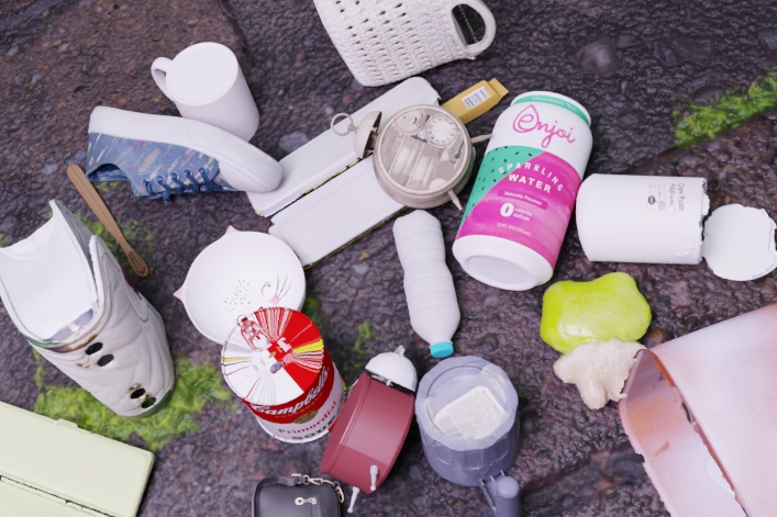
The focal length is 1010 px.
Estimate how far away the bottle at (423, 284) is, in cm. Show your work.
Edge pixels: (413, 211), (443, 357)
Real span across the view ≈ 13.5 cm
Apparent span = sqrt((443 - 413)^2 + (357 - 211)^2) = 149 px
Distance from the camera = focal length * real span / apparent span = 1010 * 13.5 / 149 = 91.5 cm
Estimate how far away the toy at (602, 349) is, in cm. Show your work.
Edge pixels: (598, 277), (597, 409)
Real span across the view ≈ 11.2 cm
Apparent span = sqrt((598 - 597)^2 + (409 - 277)^2) = 132 px
Distance from the camera = focal length * real span / apparent span = 1010 * 11.2 / 132 = 85.7 cm
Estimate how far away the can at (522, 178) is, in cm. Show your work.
Edge pixels: (556, 93), (492, 287)
Real span across the view ≈ 18.2 cm
Apparent span = sqrt((556 - 492)^2 + (287 - 93)^2) = 204 px
Distance from the camera = focal length * real span / apparent span = 1010 * 18.2 / 204 = 90.1 cm
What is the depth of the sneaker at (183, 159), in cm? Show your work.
Edge pixels: (88, 146), (283, 175)
Real span across the view ≈ 19.6 cm
Apparent span = sqrt((283 - 88)^2 + (175 - 146)^2) = 197 px
Distance from the camera = focal length * real span / apparent span = 1010 * 19.6 / 197 = 100.5 cm
